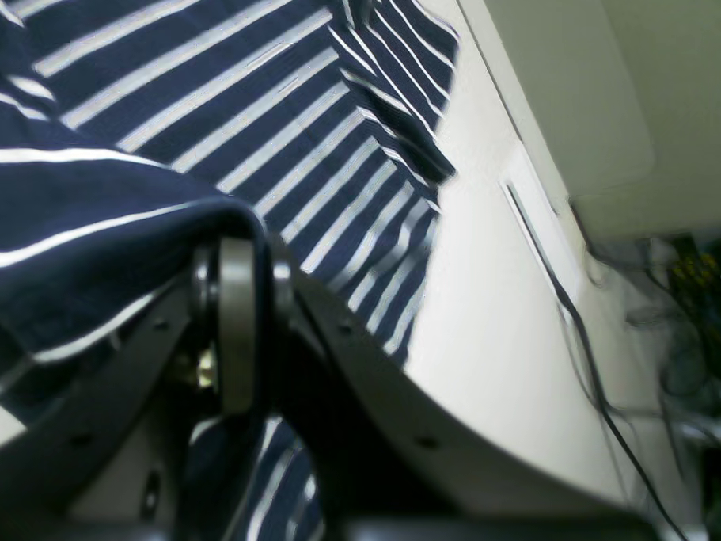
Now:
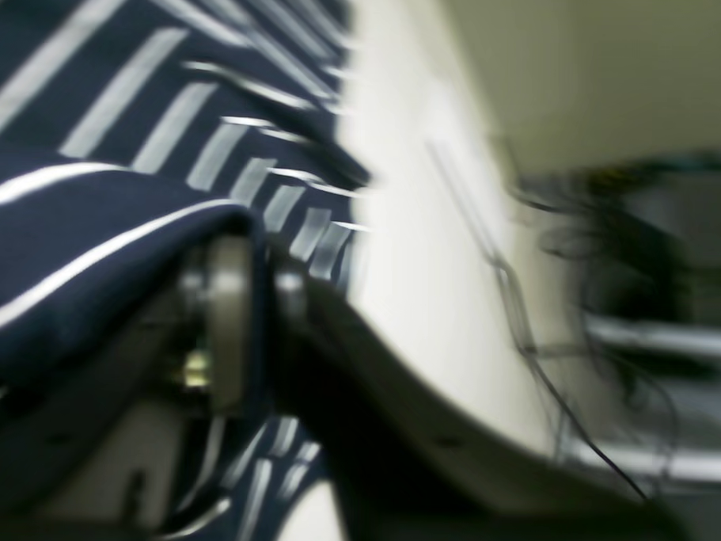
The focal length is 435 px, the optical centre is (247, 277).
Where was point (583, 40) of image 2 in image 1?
[636, 116]
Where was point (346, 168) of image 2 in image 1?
[435, 160]
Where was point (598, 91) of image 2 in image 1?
[655, 158]
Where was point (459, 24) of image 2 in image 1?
[530, 101]
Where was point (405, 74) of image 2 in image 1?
[482, 122]
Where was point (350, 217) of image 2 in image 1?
[432, 198]
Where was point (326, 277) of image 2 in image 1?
[411, 231]
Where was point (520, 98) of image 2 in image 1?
[585, 164]
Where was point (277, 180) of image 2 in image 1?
[383, 151]
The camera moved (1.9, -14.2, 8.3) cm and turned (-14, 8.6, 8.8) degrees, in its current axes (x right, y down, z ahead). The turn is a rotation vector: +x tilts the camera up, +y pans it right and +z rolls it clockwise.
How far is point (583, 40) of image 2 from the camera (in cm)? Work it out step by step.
In image 1: (636, 116)
Lens distortion: small
Corrected for the turn = (636, 116) rotated by (14, -8.6, -8.8) degrees = (539, -49)
Shift in y = -49 - 40 = -89 px
Pixels from centre = -49 - 277 = -326 px
Depth = (focal length * move down - pixels from centre * move ahead) / shift = (435 * (-14.2) - (-326) * 8.3) / (-89) = (-6177 - (-2705.8)) / (-89) = -3471.2 / (-89) = 39.0 cm
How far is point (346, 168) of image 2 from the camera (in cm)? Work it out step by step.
In image 1: (435, 160)
Lens distortion: small
Corrected for the turn = (435, 160) rotated by (14, -8.6, -8.8) degrees = (348, 20)
Shift in y = 20 - 168 = -148 px
Pixels from centre = 20 - 277 = -257 px
Depth = (focal length * move down - pixels from centre * move ahead) / shift = (435 * (-14.2) - (-257) * 8.3) / (-148) = (-6177 - (-2133.1)) / (-148) = -4043.9 / (-148) = 27.3 cm
